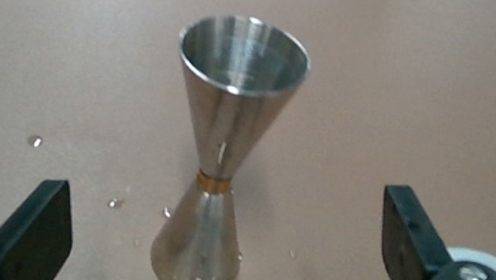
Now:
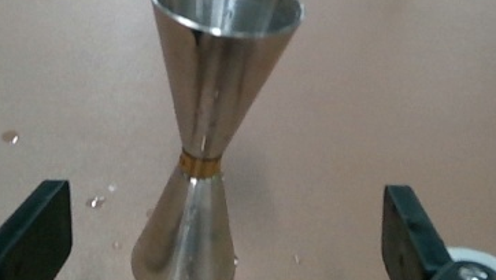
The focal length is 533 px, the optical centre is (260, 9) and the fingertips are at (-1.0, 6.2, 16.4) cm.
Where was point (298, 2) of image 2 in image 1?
[305, 55]
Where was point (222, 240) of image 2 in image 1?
[230, 242]
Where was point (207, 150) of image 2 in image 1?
[221, 172]
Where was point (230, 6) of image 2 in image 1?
[247, 49]
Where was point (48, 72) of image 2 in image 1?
[61, 73]
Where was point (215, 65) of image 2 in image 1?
[234, 113]
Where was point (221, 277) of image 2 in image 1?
[228, 272]
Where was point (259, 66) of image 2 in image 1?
[269, 114]
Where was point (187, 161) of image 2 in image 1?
[203, 180]
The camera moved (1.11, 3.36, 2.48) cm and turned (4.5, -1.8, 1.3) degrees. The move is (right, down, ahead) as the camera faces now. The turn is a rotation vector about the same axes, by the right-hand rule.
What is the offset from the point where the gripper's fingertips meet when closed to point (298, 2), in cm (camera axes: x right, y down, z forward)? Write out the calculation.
Match in image 1: (305, 55)
Lens distortion: small
Without the rotation = (305, 55) rotated by (-4.5, 1.8, -1.3) degrees = (324, 97)
Shift in y = 97 - 2 = 95 px
Pixels from centre = 97 - 9 = 88 px
Depth = (focal length * move down - pixels from centre * move ahead) / shift = (533 * 3.36 - 88 * 2.48) / 95 = (1790.88 - 218.24) / 95 = 1572.64 / 95 = 16.6 cm
Right of the camera = (x - centre x) * depth / focal length = (298 - 260) * 16.6 / 533 = 1.2 cm
Down from the camera = (y - centre y) * depth / focal length = (2 - 9) * 16.6 / 533 = -0.2 cm
From the fingertips = (right, down, depth) - fingertips = (1.2, -0.2, 16.6) - (-1.0, 6.2, 16.4) = (2.2, -6.4, 0.2) cm
Between the fingers? no
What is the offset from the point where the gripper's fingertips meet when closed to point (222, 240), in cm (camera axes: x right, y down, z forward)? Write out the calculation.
Match in image 1: (230, 242)
Lens distortion: small
Without the rotation = (230, 242) rotated by (-4.5, 1.8, -1.3) degrees = (252, 294)
Shift in y = 294 - 240 = 54 px
Pixels from centre = 294 - 9 = 285 px
Depth = (focal length * move down - pixels from centre * move ahead) / shift = (533 * 3.36 - 285 * 2.48) / 54 = (1790.88 - 706.8) / 54 = 1084.08 / 54 = 20.1 cm
Right of the camera = (x - centre x) * depth / focal length = (222 - 260) * 20.1 / 533 = -1.4 cm
Down from the camera = (y - centre y) * depth / focal length = (240 - 9) * 20.1 / 533 = 8.7 cm
From the fingertips = (right, down, depth) - fingertips = (-1.4, 8.7, 20.1) - (-1.0, 6.2, 16.4) = (-0.4, 2.5, 3.7) cm
Between the fingers? no
